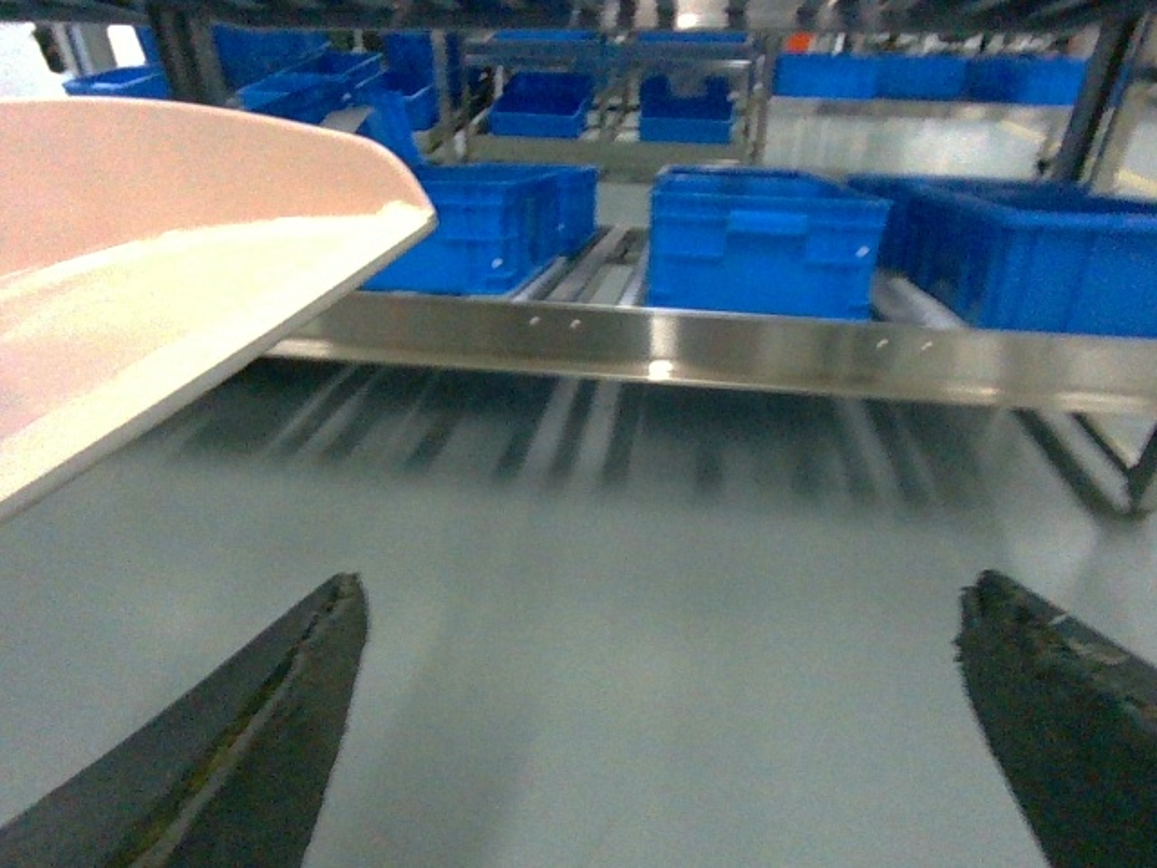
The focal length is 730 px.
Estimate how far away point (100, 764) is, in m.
0.068
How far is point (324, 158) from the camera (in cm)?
30.4
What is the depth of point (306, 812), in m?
0.084
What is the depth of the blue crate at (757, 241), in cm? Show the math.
Physical size ~ 30.1 cm
Endpoints: (652, 234), (875, 249)
Apparent size = sqrt((875 - 652)**2 + (249 - 234)**2) = 224 px
Depth = focal length * physical size / apparent size = 730 * 30.1 / 224 = 98.1 cm
